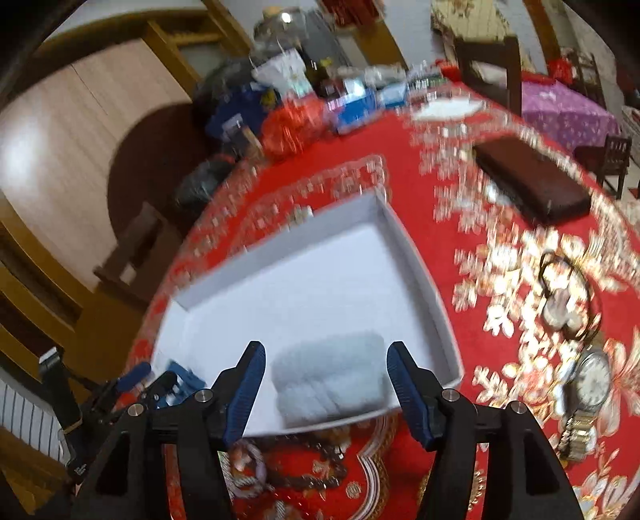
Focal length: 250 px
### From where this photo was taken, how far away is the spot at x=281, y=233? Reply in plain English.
0.281 meters from the camera.

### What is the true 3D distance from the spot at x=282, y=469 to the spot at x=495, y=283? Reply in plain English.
The distance is about 0.218 meters.

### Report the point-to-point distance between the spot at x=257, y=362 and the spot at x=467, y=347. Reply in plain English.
Straight line: 0.135 meters.

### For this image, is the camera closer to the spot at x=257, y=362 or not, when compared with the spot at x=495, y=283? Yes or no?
yes

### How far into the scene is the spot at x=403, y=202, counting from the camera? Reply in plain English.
Depth: 0.265 meters.

